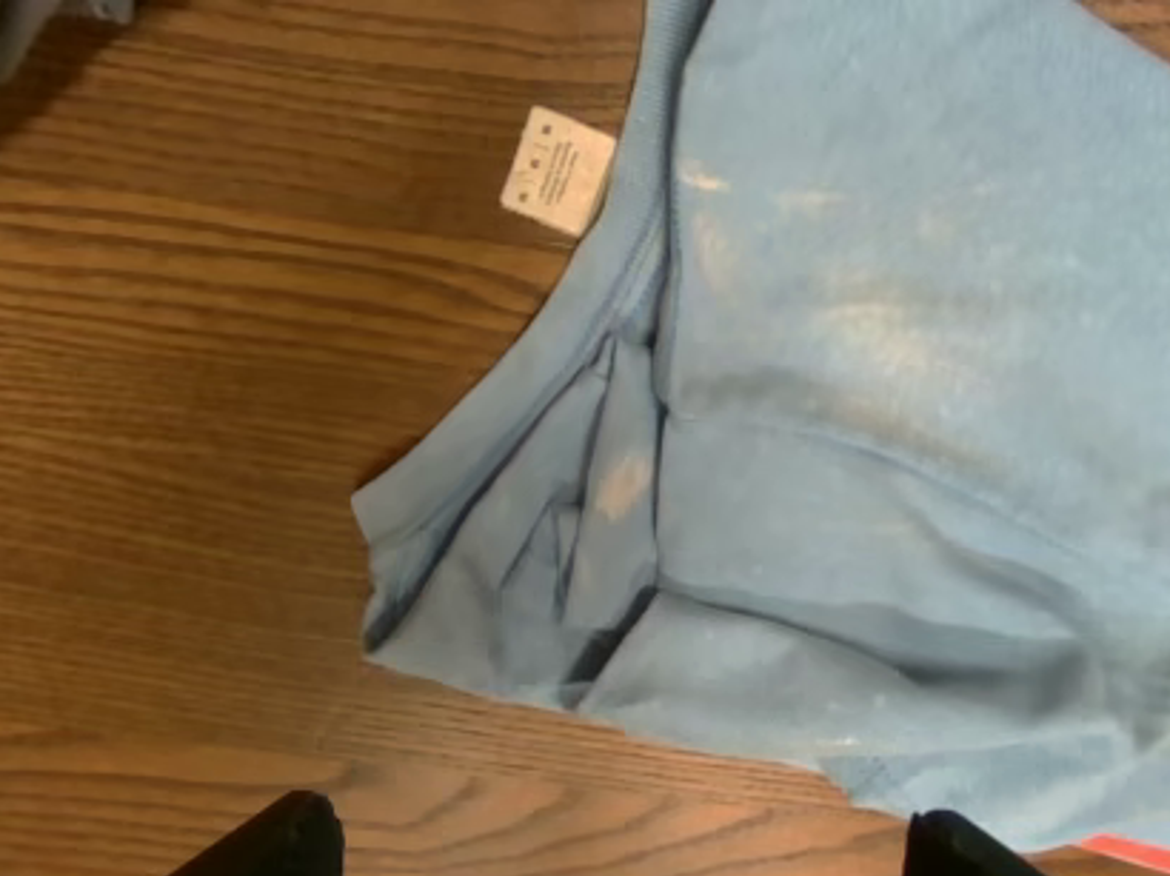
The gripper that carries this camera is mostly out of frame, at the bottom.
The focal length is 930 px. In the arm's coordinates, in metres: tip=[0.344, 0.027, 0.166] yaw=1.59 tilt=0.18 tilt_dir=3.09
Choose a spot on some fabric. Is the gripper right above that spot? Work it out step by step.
Fabric: pixel (971, 486)
Going straight down, the gripper lands at: (618, 465)
Gap right in the image ≈ 0.101 m
Gap up in the image ≈ -0.005 m
Image right, in the arm's axes = (cos(yaw), sin(yaw)) = (cos(1.59), sin(1.59)) = (-0.019, 1.000)
Image up, in the arm's axes = (-sin(yaw), cos(yaw)) = (-1.000, -0.019)
Move = gap right · image right + gap up · image up = 0.101 · (-0.019, 1.000) + (-0.005) · (-1.000, -0.019) = (0.003, 0.101) m
Goal = tip + move = (0.344, 0.027) + (0.003, 0.101) = (0.347, 0.128) m
Length of the move = √(0.003² + 0.101²) = 0.101 m
Lined up (within 0.02 m)? 0.101 ≥ 0.02, so no
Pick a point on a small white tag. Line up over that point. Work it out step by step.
Small white tag: pixel (557, 169)
Going straight down, the gripper lands at: (618, 465)
Gap right in the image ≈ -0.016 m
Gap up in the image ≈ 0.078 m
Image right, in the arm's axes = (cos(yaw), sin(yaw)) = (cos(1.59), sin(1.59)) = (-0.019, 1.000)
Image up, in the arm's axes = (-sin(yaw), cos(yaw)) = (-1.000, -0.019)
Move = gap right · image right + gap up · image up = -0.016 · (-0.019, 1.000) + 0.078 · (-1.000, -0.019) = (-0.078, -0.017) m
Goal = tip + move = (0.344, 0.027) + (-0.078, -0.017) = (0.266, 0.010) m
Length of the move = √((-0.078)² + (-0.017)²) = 0.080 m
Lined up to begin with (within 0.02 m)? 0.080 ≥ 0.02, so no
